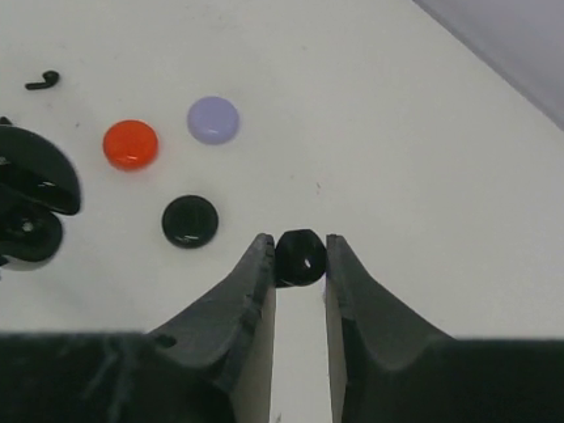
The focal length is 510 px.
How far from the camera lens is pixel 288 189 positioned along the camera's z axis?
49.4 cm

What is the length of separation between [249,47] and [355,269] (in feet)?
1.600

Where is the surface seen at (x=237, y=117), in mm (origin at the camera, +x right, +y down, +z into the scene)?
(-44, -94, 503)

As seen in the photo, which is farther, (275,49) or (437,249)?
(275,49)

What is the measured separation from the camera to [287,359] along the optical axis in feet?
1.410

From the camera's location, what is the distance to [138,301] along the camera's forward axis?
1.408ft

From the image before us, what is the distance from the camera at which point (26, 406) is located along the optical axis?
33 millimetres

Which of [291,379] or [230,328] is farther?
[291,379]

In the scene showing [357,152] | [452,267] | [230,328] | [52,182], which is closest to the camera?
[230,328]

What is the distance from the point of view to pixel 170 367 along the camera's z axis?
4.2 centimetres

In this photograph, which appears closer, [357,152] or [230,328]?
[230,328]

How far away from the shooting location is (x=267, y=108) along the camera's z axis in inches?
20.83

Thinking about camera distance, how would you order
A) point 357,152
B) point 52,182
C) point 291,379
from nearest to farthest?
1. point 52,182
2. point 291,379
3. point 357,152

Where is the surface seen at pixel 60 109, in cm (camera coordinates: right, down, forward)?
(-21.0, -9.8, 48.9)

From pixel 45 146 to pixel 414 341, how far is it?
0.149m

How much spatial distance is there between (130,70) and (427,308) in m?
0.375

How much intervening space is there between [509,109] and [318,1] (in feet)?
0.866

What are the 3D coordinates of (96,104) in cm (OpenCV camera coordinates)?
(-18.0, -10.5, 49.7)

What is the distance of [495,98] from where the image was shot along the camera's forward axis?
590 millimetres

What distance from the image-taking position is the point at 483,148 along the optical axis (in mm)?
556

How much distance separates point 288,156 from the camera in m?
0.510

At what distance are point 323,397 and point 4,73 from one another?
0.421m

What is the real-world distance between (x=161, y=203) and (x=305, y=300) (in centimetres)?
15.6
